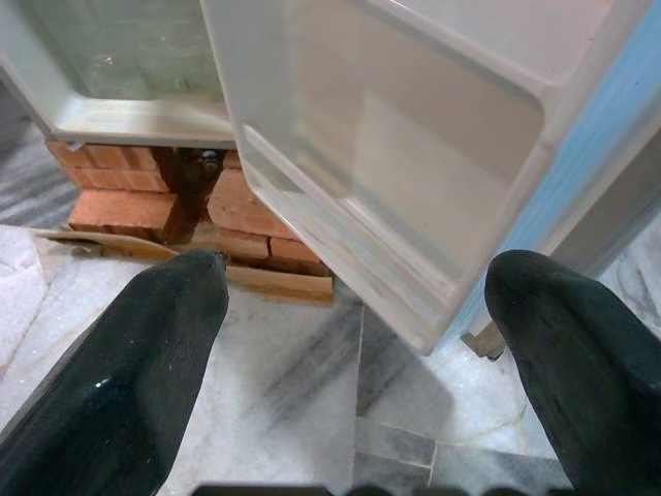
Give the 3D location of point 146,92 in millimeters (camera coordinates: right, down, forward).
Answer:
(-331, -276, 736)

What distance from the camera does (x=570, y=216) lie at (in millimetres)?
327

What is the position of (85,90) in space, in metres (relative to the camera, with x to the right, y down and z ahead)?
(-0.445, -0.284, 0.747)

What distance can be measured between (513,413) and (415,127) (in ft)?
1.74

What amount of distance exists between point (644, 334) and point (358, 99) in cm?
38.7

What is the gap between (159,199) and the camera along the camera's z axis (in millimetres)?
855

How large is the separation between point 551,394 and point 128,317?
75 mm

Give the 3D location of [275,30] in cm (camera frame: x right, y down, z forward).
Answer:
(-5.9, -21.7, 41.6)

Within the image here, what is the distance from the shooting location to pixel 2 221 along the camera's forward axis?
3.085ft

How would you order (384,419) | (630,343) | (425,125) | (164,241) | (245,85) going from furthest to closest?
(164,241) → (384,419) → (245,85) → (425,125) → (630,343)

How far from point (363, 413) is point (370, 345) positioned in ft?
0.38

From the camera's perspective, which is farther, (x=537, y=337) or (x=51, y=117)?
(x=51, y=117)

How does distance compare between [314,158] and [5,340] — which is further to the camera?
[5,340]

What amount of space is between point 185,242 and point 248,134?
0.45 metres

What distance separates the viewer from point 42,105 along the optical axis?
703mm

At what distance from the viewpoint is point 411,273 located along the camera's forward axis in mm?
467

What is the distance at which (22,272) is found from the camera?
2.877ft

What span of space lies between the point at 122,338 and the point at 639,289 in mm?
926

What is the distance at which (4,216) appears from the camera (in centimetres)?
94.7

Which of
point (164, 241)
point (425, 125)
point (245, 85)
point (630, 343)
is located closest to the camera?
point (630, 343)

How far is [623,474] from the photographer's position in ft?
0.21

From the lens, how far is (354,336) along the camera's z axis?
767mm

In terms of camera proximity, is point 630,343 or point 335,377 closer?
point 630,343
